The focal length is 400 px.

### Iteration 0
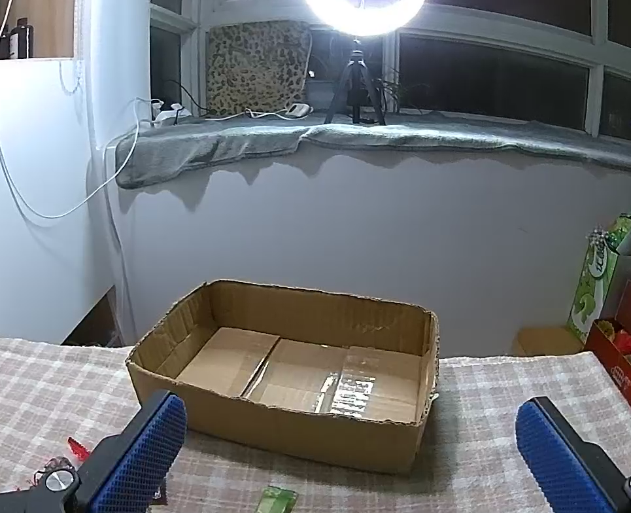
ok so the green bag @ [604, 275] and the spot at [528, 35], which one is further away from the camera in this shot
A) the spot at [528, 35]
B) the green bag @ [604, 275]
A

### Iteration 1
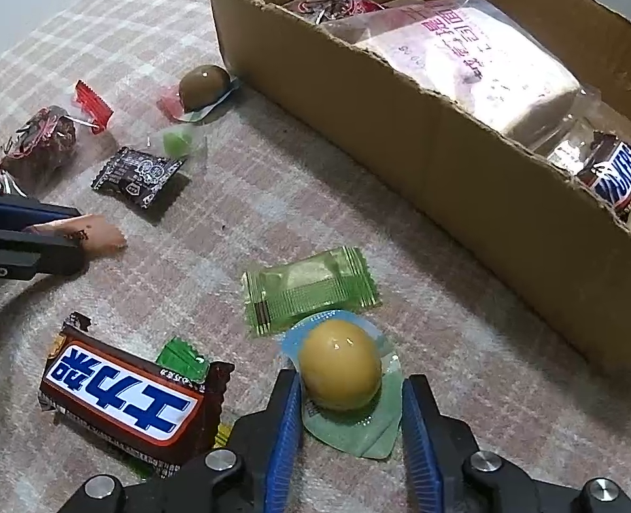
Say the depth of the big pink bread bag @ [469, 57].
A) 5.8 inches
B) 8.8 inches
A
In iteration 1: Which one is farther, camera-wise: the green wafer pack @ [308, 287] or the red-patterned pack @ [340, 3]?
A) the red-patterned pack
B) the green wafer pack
A
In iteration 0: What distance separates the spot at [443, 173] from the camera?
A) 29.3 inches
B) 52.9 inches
A
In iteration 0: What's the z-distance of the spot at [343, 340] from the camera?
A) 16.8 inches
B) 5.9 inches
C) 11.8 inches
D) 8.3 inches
A
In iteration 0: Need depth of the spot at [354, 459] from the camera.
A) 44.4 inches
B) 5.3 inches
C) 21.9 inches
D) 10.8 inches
D
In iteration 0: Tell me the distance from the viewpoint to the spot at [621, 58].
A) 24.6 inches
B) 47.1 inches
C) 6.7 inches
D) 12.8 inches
B
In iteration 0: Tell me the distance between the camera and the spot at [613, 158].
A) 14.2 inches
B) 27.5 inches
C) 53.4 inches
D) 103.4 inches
B
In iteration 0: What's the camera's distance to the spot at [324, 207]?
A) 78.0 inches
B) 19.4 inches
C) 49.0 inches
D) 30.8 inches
D
